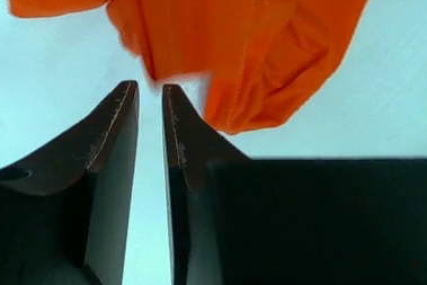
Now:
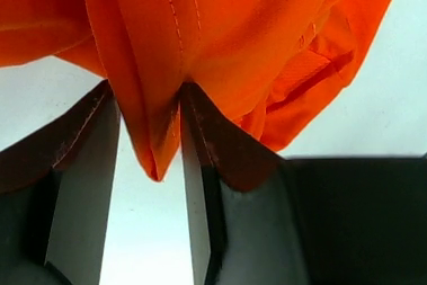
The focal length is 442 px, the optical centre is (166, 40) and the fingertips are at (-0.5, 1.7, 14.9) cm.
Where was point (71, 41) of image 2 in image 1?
out of view
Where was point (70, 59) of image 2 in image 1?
[113, 20]
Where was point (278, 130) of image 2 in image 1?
[275, 110]
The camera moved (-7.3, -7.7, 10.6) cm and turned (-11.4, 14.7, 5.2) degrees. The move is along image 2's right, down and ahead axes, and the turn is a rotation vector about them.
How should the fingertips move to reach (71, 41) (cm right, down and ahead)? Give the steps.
Same point in image 1: out of view, so can't triangulate
Depth by eye ≈ 14.7 cm
Right of the camera = (x - centre x) · depth / focal length = (71 - 166) · 14.7 / 442 = -3.2 cm
Down from the camera = (y - centre y) · depth / focal length = (41 - 40) · 14.7 / 442 = 0.0 cm
From the fingertips = (right, down, depth) - fingertips = (-3.2, 0.0, 14.7) - (-0.5, 1.7, 14.9) = (-2.7, -1.7, -0.2) cm
Between the fingers? maybe
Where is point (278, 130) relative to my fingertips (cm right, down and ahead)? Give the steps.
Same point in image 1: (275, 110)
Lens distortion: small
Without the rotation = (275, 110) rotated by (11.4, -14.7, -5.2) degrees = (160, 16)
Parallax in x = 160 - 278 = -118 px
Pixels from centre = 160 - 166 = -6 px
Depth = (focal length · move right - pixels from centre · move ahead) / parallax = (442 · (-7.3) - (-6) · 10.6) / (-118) = (-3226.6 - (-63.6)) / (-118) = -3163 / (-118) = 26.8 cm
Right of the camera = (x - centre x) · depth / focal length = (278 - 166) · 26.8 / 442 = 6.8 cm
Down from the camera = (y - centre y) · depth / focal length = (130 - 40) · 26.8 / 442 = 5.5 cm
From the fingertips = (right, down, depth) - fingertips = (6.8, 5.5, 26.8) - (-0.5, 1.7, 14.9) = (7.3, 3.8, 11.9) cm
Between the fingers? no
